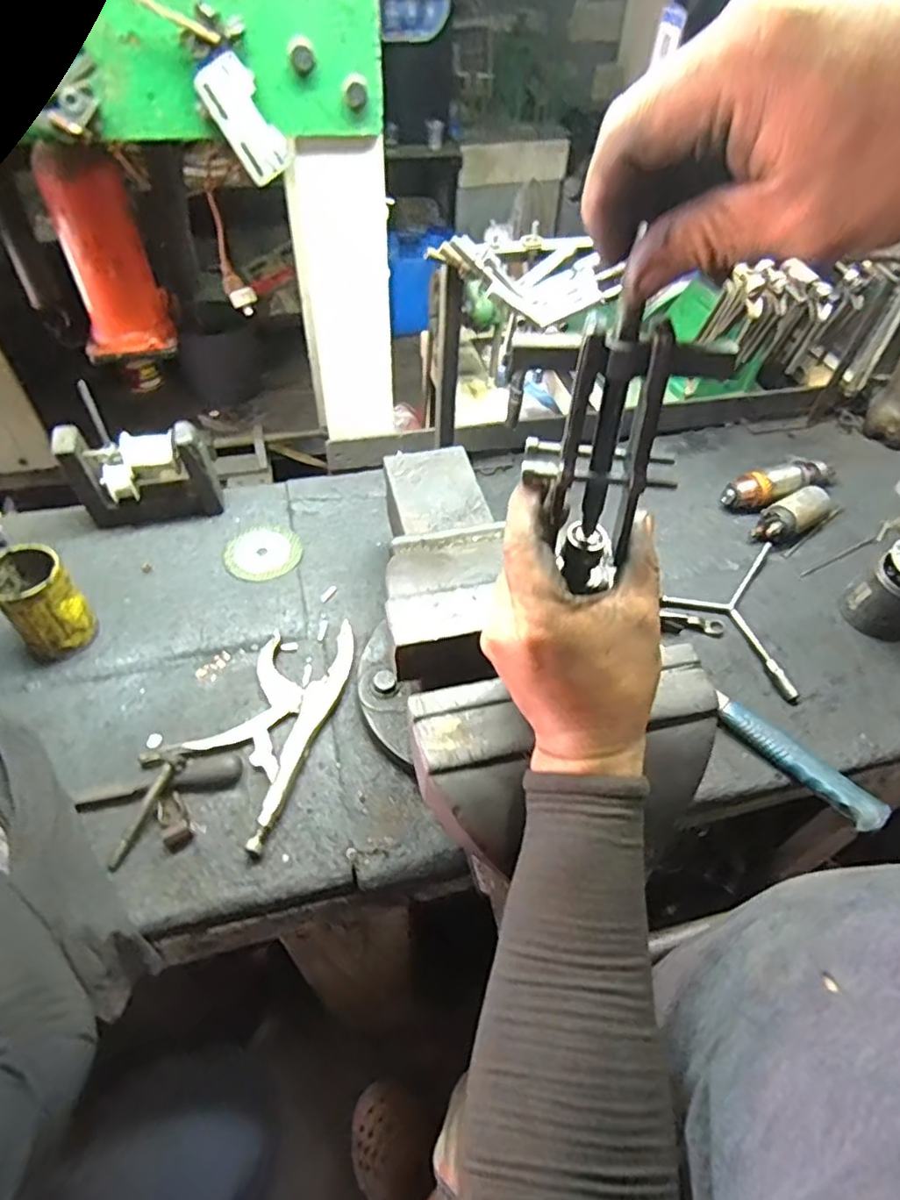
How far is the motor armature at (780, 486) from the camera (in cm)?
91.5
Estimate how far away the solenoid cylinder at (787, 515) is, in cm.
87.3
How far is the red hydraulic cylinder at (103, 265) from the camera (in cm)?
87.3
